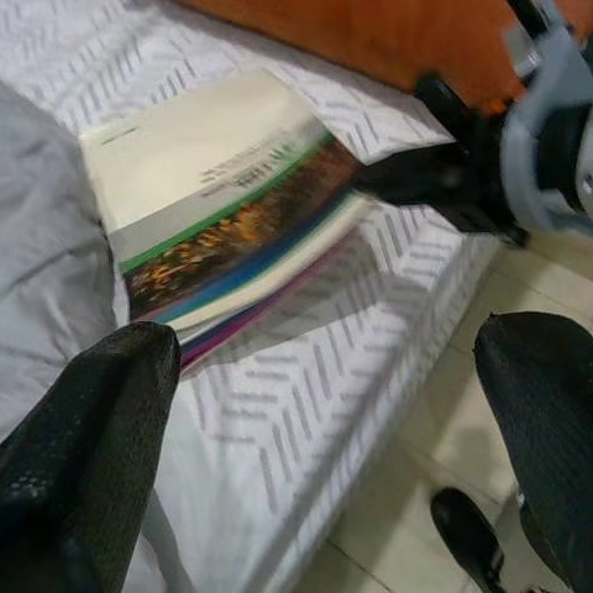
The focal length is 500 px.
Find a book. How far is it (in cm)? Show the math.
Location: (224, 192)
Endpoints: (115, 254), (358, 163)
Span in the image = sqrt((358 - 115)^2 + (254 - 163)^2) = 259 px
Physical span: about 21.9 cm
Depth = focal length * physical span / span in the image = 500 * 21.9 / 259 = 42.3 cm
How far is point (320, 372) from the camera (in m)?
0.390
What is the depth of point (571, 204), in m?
0.225
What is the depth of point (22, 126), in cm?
53.7
